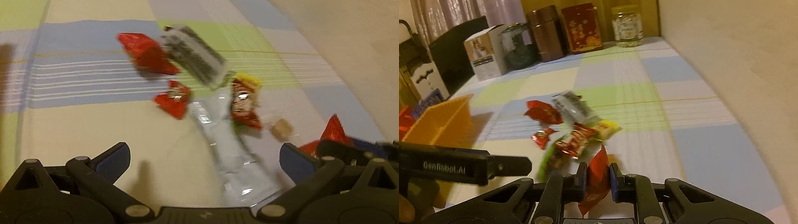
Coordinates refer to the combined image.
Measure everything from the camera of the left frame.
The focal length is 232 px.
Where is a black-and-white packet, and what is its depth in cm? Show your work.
Pixel: (195, 54)
Endpoints: (165, 30), (224, 83)
Size in the image = sqrt((224 - 165)^2 + (83 - 30)^2) = 79 px
Actual size: about 8.8 cm
Distance = focal length * actual size / size in the image = 232 * 8.8 / 79 = 25.8 cm
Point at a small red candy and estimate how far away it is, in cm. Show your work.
Pixel: (174, 98)
Endpoints: (165, 112), (183, 85)
Size in the image = sqrt((183 - 165)^2 + (112 - 85)^2) = 32 px
Actual size: about 3.1 cm
Distance = focal length * actual size / size in the image = 232 * 3.1 / 32 = 22.5 cm
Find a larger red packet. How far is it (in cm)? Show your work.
Pixel: (145, 54)
Endpoints: (134, 63), (159, 44)
Size in the image = sqrt((159 - 134)^2 + (63 - 44)^2) = 31 px
Actual size: about 3.1 cm
Distance = focal length * actual size / size in the image = 232 * 3.1 / 31 = 23.2 cm
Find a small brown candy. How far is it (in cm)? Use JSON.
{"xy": [282, 129], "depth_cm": 23.3}
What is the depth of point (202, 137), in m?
0.213
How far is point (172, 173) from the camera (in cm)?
18.0
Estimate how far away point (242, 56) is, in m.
0.322
